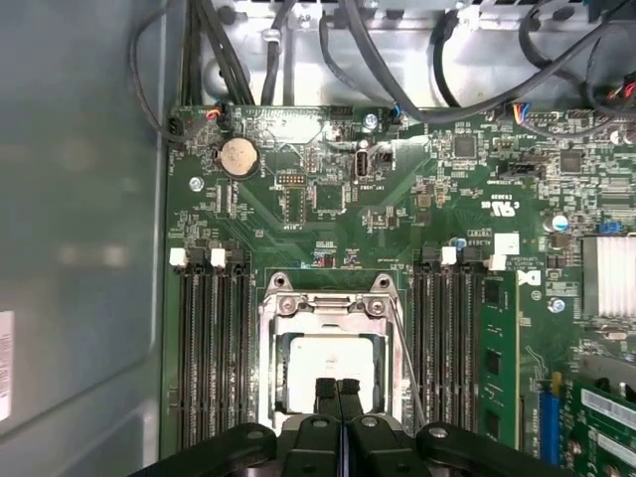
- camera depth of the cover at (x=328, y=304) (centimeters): 21
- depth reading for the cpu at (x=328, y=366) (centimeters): 20
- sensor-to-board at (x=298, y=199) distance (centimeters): 21
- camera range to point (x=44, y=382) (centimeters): 12
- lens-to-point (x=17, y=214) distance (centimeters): 11
